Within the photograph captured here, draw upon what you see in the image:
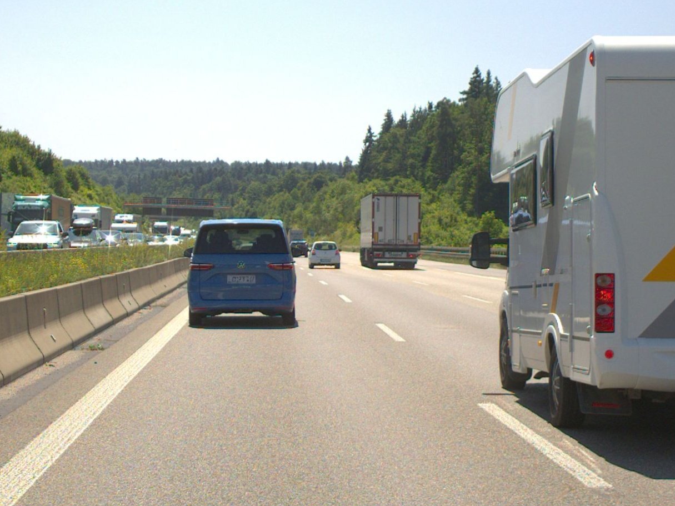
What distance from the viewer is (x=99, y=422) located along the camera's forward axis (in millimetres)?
15226

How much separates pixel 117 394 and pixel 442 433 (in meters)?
4.38

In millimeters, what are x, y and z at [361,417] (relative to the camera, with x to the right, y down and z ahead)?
(196, 1361, 15830)

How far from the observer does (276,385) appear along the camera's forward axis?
19.0 metres

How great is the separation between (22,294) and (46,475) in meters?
9.66

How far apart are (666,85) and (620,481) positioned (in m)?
2.50

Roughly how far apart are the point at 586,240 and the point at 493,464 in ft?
8.15

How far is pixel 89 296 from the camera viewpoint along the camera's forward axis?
28.4 metres

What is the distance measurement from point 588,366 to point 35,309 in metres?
9.46

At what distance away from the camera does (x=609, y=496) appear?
36.9 feet

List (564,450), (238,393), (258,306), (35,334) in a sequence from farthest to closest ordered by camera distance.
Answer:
(258,306)
(35,334)
(238,393)
(564,450)

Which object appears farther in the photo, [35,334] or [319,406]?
[35,334]

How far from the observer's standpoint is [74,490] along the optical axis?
11.2m

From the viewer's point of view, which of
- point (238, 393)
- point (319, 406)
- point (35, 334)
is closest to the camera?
point (319, 406)

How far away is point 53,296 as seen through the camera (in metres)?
24.0

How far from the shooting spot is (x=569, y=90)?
50.7 feet

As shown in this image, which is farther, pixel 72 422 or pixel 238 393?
pixel 238 393

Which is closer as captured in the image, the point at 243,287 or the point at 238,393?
the point at 238,393

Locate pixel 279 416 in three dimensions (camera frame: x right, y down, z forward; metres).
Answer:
(-0.48, 1.37, 15.96)

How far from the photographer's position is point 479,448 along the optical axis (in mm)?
13672

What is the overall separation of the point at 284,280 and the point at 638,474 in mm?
19438

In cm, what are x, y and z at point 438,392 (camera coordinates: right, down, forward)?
(97, 134, 1839)

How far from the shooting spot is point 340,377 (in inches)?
784
